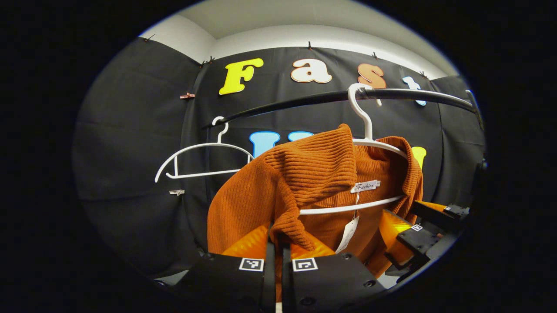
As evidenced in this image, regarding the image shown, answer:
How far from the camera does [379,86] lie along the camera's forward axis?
52.4 centimetres

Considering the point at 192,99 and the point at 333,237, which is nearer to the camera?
the point at 333,237

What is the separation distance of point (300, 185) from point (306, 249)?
0.184ft

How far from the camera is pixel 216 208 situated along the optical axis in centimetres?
13.0

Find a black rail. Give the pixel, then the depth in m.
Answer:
(300,100), 0.187 m

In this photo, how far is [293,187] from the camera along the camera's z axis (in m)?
0.100

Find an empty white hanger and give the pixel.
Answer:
(200,150)

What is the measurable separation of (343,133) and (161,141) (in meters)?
0.958

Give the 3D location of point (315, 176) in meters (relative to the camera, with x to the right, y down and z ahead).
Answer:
(0.027, 0.014, 0.097)

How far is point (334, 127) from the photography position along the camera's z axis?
0.620 meters

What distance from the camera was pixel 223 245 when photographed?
11.8 centimetres

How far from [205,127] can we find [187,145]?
1.703 feet

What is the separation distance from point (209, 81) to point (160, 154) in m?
0.667

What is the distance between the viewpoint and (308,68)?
64.5 centimetres

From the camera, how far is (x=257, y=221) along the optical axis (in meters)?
0.122

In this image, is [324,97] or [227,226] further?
[324,97]

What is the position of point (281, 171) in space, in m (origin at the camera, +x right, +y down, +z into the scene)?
(0.003, 0.011, 0.109)

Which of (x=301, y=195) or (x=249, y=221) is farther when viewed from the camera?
(x=249, y=221)

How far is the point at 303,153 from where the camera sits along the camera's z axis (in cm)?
10.7

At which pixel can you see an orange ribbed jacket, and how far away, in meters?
(313,174), 0.097 meters
